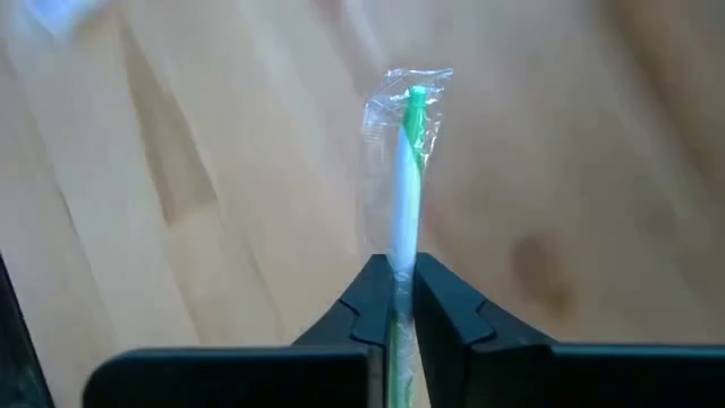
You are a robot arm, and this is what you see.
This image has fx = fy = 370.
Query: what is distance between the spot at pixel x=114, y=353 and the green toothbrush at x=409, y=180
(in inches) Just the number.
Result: 7
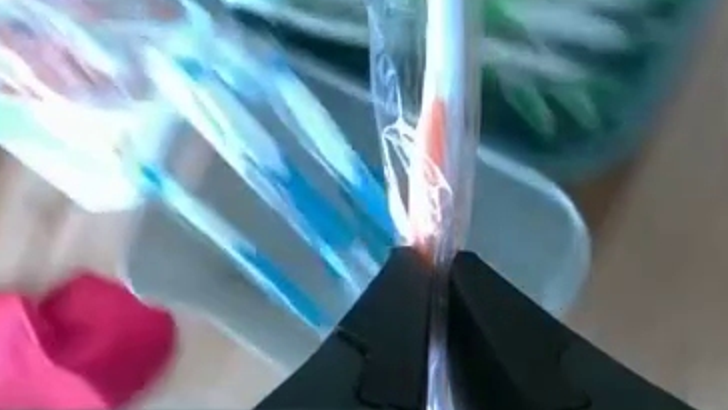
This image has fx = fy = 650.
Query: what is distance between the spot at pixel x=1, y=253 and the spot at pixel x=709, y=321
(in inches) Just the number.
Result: 18
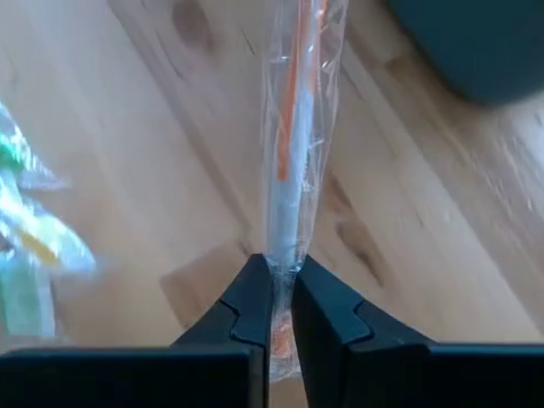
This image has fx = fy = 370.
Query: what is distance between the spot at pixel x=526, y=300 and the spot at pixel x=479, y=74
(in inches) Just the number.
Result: 4
